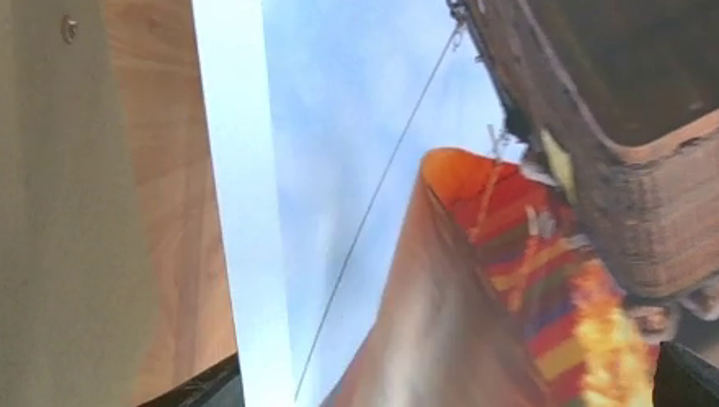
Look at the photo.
Question: From where this photo was taken, how far away is point (x=98, y=147)? Tell me briefly.
Answer: 6.6in.

Question: Can you tell if point (x=30, y=0) is more than 12in away from the camera? (yes/no)
Answer: no

Question: From the camera's viewpoint, is point (x=107, y=402) closer in than point (x=218, y=373)? (yes/no)
Answer: no

Question: Is point (x=149, y=196) at a shallower depth than point (x=84, y=206)? (yes/no)
Answer: no

Question: Tell me the distance from the camera to point (x=22, y=175). Answer in a sentence.
Answer: That's 5.2in.

